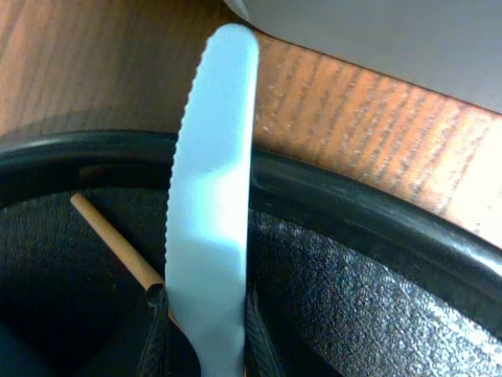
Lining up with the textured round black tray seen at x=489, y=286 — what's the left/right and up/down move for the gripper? Right by 5.9 cm, up by 2.3 cm.
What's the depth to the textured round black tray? 7.0 cm.
